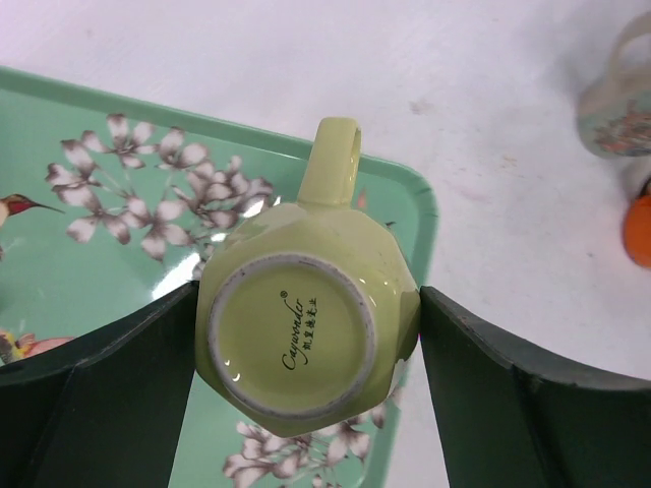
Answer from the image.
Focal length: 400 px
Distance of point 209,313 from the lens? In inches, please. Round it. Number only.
5
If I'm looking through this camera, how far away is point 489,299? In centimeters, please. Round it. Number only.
37
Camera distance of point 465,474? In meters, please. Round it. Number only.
0.10
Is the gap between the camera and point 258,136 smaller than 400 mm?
yes
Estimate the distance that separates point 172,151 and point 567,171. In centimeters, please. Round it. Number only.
35
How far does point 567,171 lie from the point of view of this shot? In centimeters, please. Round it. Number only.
38
